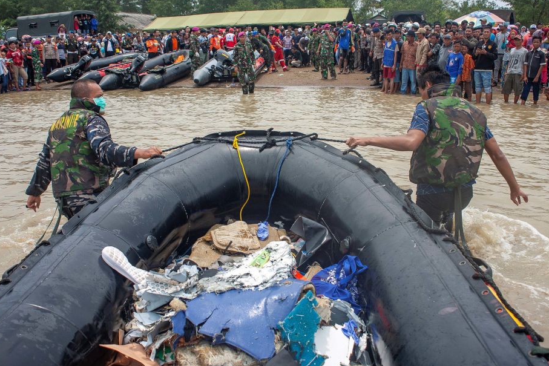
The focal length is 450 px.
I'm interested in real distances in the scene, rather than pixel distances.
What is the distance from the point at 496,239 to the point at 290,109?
6.80 m

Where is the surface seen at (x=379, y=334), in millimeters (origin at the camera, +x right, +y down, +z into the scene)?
(523, 751, 2248)

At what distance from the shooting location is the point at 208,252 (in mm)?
3237

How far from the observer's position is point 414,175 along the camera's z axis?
3.42 metres

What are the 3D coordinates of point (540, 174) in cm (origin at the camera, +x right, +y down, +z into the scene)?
(339, -11, 576)

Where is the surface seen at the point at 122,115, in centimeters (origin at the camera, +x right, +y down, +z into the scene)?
(-361, -161, 1073)

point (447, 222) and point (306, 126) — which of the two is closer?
point (447, 222)

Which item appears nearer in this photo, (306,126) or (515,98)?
(306,126)

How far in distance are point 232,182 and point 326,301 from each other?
1531mm

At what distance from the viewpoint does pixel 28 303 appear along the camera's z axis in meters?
2.09

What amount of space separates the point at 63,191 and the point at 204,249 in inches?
43.8

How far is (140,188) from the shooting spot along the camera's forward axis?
3.12m

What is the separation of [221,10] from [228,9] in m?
2.52

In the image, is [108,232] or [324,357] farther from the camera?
[108,232]

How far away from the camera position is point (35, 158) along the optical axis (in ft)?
23.4

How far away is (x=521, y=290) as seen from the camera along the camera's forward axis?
3393 millimetres

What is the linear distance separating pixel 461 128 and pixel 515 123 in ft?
20.4

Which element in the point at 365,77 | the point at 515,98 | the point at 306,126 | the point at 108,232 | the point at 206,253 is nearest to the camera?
the point at 108,232

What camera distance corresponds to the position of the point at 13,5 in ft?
121

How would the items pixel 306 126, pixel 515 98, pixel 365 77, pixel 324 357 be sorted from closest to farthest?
pixel 324 357, pixel 306 126, pixel 515 98, pixel 365 77

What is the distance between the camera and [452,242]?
251 cm

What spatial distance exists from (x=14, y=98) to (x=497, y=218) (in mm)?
14540

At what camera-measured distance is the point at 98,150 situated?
3.11m
